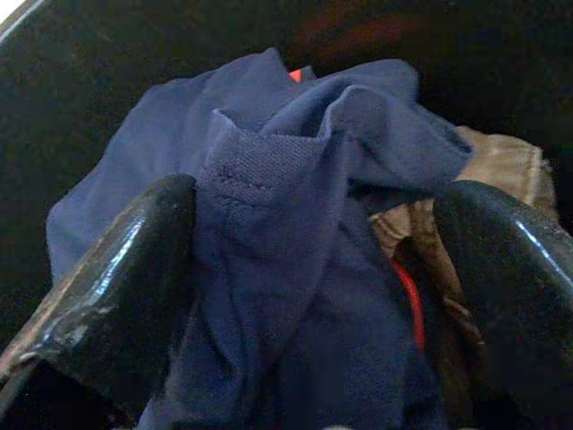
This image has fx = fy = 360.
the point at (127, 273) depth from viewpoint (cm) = 6.2
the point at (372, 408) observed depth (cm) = 8.7
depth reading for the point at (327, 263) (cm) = 9.8
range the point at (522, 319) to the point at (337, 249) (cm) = 4.6
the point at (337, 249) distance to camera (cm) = 10.1
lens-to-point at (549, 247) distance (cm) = 6.5
